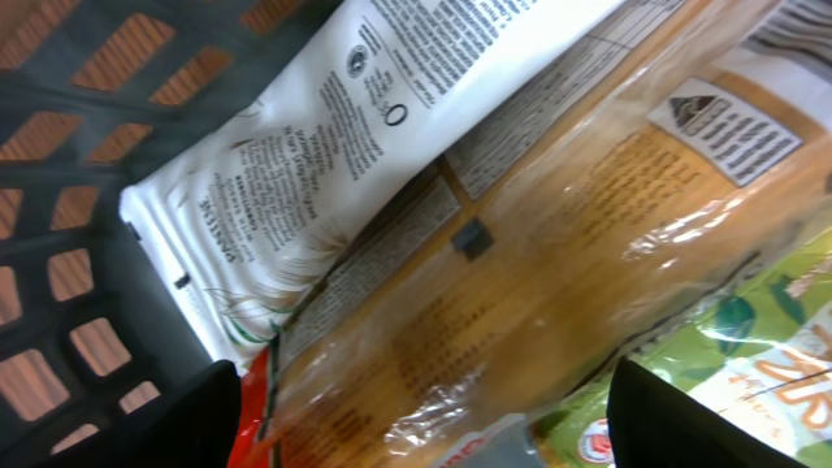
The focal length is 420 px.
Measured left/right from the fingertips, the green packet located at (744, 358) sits eight centimetres to the right.
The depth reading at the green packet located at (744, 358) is ten centimetres.
